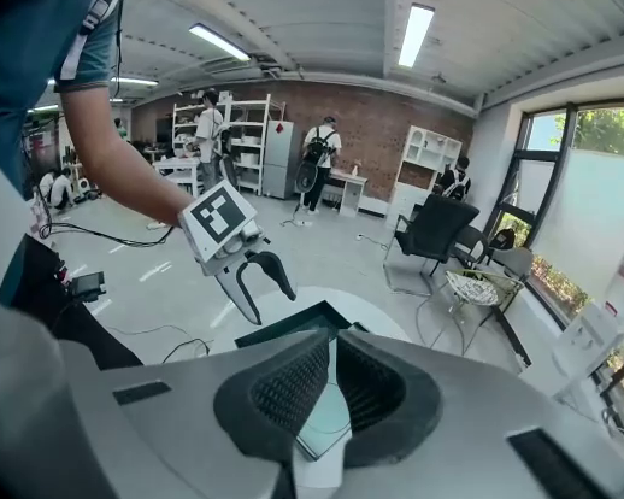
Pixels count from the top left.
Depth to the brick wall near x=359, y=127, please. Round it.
3.61 meters or so.

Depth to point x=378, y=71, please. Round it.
2.72 meters or so.

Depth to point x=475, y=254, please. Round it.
2.00 meters or so.

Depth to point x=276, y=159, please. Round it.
3.92 meters or so.

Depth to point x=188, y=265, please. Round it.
1.88 meters or so.

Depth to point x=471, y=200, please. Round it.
2.70 meters or so.

